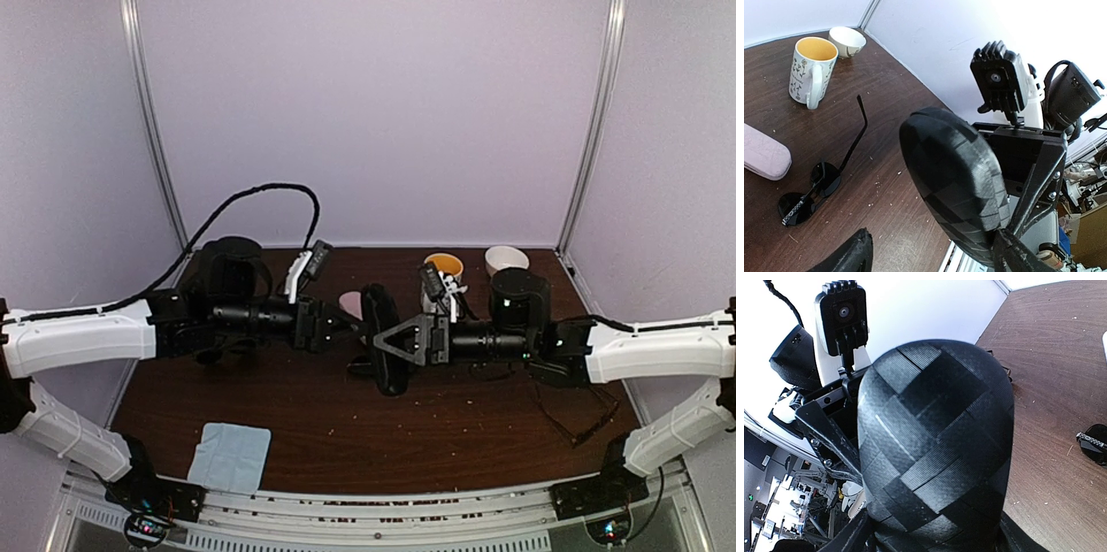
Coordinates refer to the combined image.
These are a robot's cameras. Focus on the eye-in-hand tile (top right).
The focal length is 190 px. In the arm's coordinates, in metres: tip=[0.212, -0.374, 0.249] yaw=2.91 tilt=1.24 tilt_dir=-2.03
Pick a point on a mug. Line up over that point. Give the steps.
Mug: at (812, 68)
Spot straight below the gripper: (847, 261)
Error right in the image ≈ -0.171 m
Error up in the image ≈ 0.255 m
Image right, in the arm's axes = (cos(yaw), sin(yaw)) = (cos(2.91), sin(2.91)) = (-0.973, 0.230)
Image up, in the arm's axes = (-sin(yaw), cos(yaw)) = (-0.230, -0.973)
Move = error right × image right + error up × image up = -0.171 × (-0.973, 0.230) + 0.255 × (-0.230, -0.973) = (0.108, -0.287) m
New position = tip + move = (0.212, -0.374) + (0.108, -0.287) = (0.320, -0.661) m
Distance to move = √(0.108² + (-0.287)²) = 0.307 m
Lined up before moving (within 0.02 m)? 0.307 ≥ 0.02, so no
